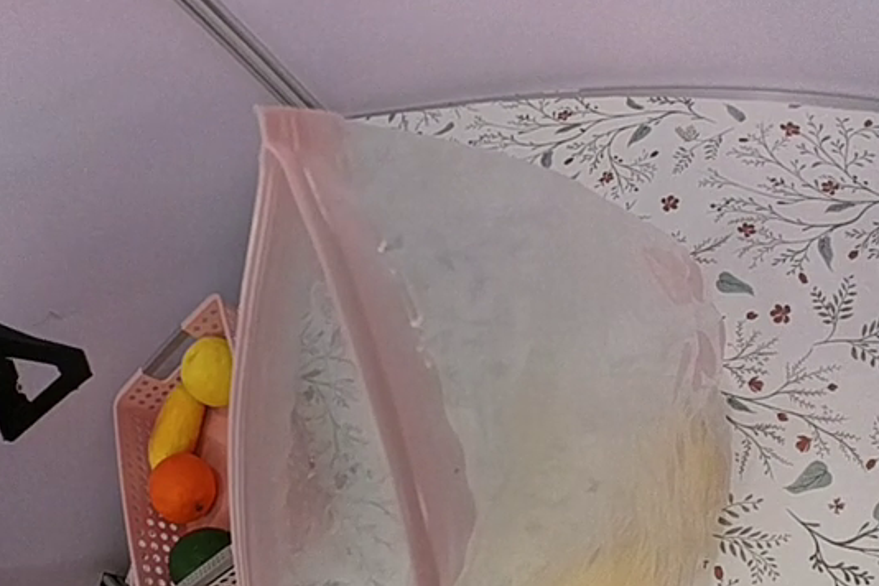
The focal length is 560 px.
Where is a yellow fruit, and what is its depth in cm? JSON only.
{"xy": [206, 361], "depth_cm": 57.7}
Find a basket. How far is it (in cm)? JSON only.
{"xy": [209, 585], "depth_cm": 48.1}
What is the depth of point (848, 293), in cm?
33.0
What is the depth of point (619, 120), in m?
0.50
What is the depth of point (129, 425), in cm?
62.1
